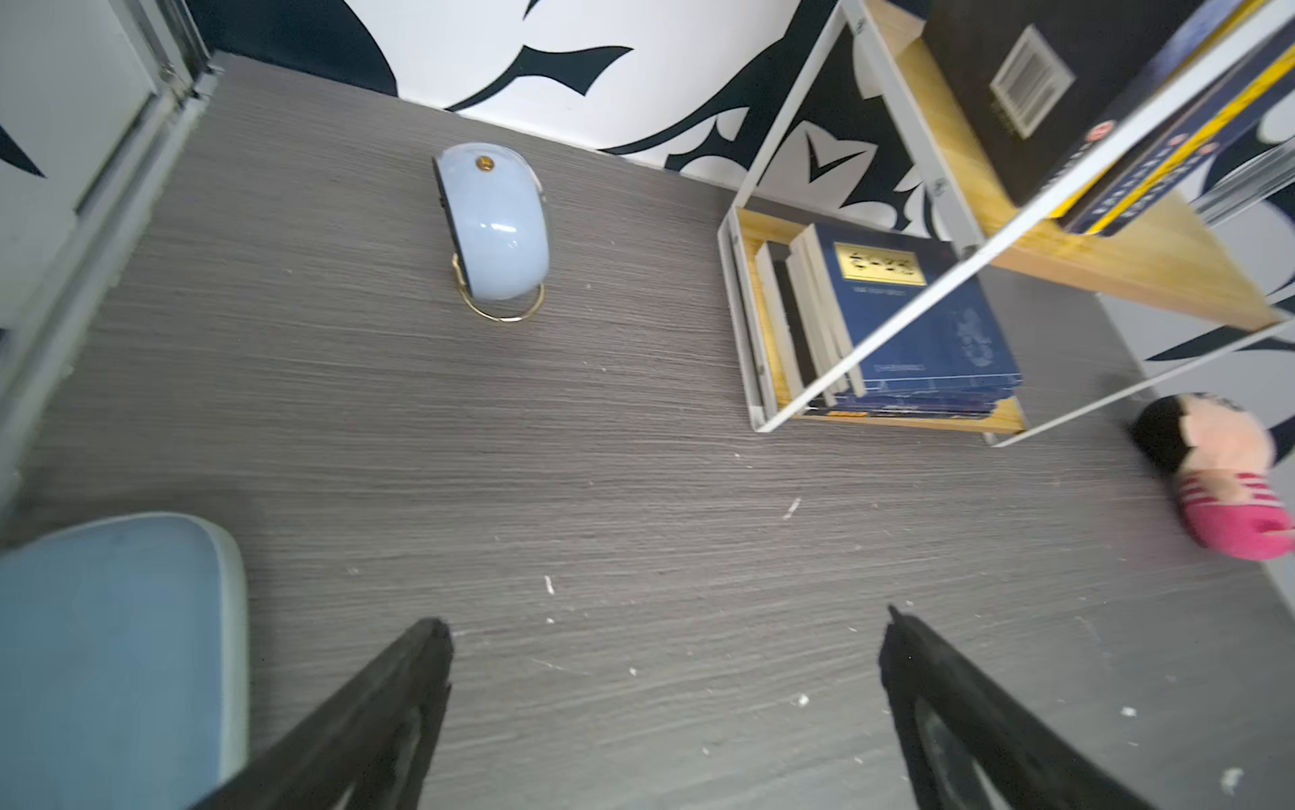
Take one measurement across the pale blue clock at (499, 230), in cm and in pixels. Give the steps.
Actual size ≈ 5.4 cm
Opposite edges: (451, 240), (546, 221)
Size in pixels = √((546 − 451)² + (240 − 221)²) = 97 px
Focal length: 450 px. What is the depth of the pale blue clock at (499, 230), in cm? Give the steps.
Depth = focal length × actual size / size in pixels = 450 × 5.4 / 97 = 25.1 cm
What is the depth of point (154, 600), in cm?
17.9
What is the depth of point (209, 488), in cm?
23.0
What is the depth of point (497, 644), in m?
0.245
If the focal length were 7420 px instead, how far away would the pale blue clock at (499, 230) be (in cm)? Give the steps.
Depth = focal length × actual size / size in pixels = 7420 × 5.4 / 97 = 413.1 cm
